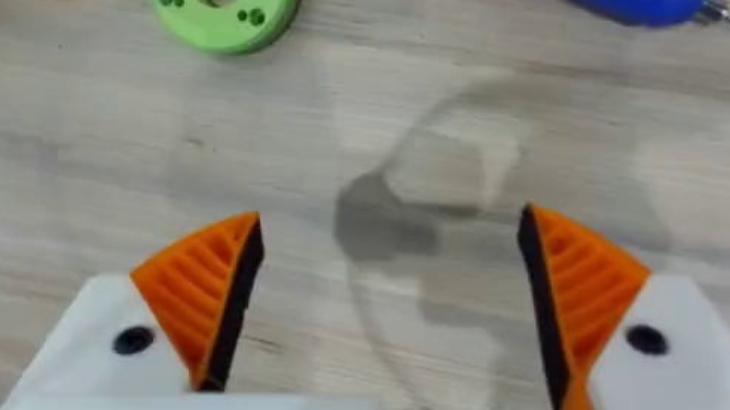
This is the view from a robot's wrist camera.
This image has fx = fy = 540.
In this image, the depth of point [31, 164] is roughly 379 millimetres.
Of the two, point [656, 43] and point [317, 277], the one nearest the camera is point [656, 43].
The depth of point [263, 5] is 310 millimetres.
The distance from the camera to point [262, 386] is 373 millimetres.
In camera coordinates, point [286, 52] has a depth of 333 millimetres.
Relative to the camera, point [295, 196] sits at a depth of 346 millimetres.
